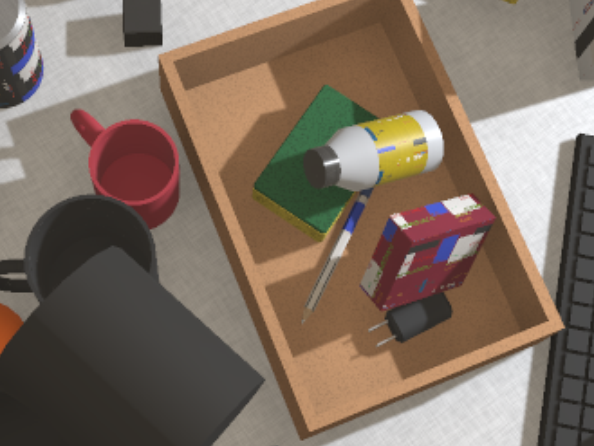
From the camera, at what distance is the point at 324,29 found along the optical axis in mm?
998

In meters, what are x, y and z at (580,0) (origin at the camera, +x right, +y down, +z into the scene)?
(0.233, -0.183, 1.026)

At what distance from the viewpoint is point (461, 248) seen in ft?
3.04

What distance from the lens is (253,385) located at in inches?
22.71

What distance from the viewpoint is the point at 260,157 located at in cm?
99.7

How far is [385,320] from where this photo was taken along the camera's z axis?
96.6 cm

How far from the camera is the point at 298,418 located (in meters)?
0.91

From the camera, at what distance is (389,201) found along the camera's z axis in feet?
3.27

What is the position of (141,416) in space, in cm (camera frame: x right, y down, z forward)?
(-6.8, 8.5, 55.2)

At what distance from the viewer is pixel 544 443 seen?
3.106ft

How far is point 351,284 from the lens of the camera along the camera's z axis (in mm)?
977
